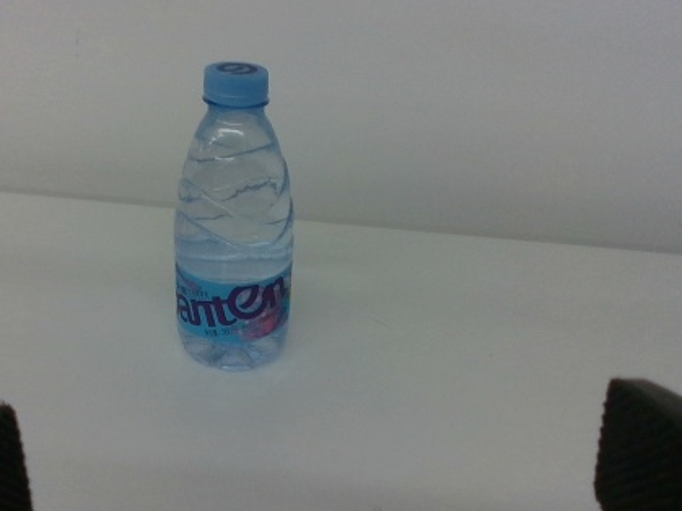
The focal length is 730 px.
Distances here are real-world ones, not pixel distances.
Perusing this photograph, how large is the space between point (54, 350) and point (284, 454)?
150mm

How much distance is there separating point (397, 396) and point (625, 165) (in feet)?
1.087

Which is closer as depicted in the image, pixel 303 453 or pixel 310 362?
pixel 303 453

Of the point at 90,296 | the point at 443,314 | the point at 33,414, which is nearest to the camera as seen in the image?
the point at 33,414

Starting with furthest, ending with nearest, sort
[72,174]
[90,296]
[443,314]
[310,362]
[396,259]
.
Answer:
[72,174] > [396,259] > [443,314] > [90,296] > [310,362]

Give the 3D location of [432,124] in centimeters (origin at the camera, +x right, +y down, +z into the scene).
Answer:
(7.3, -10.5, 60.4)

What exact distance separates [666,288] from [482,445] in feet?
0.821

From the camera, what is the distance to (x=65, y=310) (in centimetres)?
44.2

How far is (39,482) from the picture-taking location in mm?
319

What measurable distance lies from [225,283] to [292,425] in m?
0.080

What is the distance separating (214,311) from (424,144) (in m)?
0.295

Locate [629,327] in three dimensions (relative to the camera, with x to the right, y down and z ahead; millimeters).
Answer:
(187, 48, 501)

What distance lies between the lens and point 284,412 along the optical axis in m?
0.382

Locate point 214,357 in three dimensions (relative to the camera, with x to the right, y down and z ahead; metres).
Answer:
(-0.069, 0.056, 0.397)

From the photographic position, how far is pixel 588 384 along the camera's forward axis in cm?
43.8

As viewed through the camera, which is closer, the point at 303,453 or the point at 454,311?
the point at 303,453

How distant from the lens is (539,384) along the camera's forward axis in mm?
433

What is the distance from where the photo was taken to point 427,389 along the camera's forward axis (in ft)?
1.365

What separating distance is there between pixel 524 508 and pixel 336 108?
354 millimetres

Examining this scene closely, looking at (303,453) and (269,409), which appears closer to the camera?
(303,453)

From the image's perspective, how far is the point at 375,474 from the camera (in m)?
0.352

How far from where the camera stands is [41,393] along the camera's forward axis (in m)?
0.372

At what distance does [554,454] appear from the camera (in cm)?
38.2
